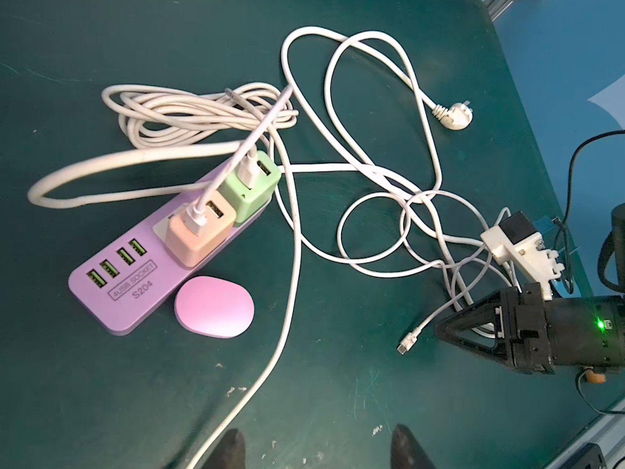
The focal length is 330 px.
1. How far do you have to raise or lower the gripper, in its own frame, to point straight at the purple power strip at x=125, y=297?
down: 1.5 inches
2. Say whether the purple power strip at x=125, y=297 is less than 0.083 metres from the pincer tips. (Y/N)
N
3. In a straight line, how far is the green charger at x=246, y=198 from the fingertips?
approx. 6.4 inches
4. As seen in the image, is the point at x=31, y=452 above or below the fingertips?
below
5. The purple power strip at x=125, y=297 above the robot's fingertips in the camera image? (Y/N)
Y
